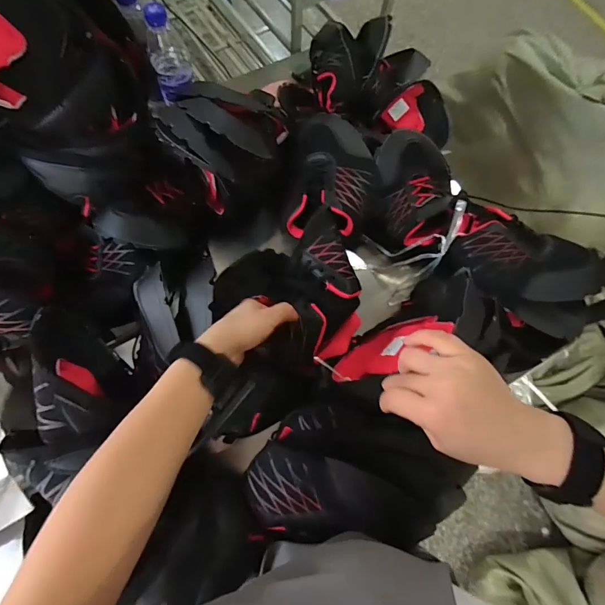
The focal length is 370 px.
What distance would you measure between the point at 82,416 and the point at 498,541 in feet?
4.421

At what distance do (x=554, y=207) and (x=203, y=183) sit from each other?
102.1 centimetres

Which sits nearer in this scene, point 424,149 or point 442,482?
point 442,482

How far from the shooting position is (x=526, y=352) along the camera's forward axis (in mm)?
578

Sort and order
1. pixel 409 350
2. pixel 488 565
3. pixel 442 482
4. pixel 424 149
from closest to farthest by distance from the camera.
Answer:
pixel 409 350
pixel 442 482
pixel 424 149
pixel 488 565

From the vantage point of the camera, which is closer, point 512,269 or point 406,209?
point 512,269

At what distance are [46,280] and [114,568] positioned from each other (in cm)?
46.1

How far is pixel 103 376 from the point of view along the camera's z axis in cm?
51.4

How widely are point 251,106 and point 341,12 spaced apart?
77.03 inches

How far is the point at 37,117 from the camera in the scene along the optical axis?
0.456 m

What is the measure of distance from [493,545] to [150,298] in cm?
135.3

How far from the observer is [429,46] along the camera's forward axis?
2.045 metres

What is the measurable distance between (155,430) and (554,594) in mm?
1401

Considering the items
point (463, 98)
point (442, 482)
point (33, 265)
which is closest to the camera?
point (442, 482)

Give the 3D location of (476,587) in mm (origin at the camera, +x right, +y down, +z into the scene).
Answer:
(511, 838, 1073)

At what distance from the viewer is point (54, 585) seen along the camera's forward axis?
0.209 metres

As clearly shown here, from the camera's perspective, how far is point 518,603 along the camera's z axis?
42.14 inches

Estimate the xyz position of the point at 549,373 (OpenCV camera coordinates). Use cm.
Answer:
(78.2, 22.6, 116.6)

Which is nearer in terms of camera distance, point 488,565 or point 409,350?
point 409,350

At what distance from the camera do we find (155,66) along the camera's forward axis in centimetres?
59.7

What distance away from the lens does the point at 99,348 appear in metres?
0.551

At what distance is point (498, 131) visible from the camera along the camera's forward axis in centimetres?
117.6

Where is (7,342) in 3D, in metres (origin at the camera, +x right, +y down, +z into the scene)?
(-0.392, 0.053, 0.482)
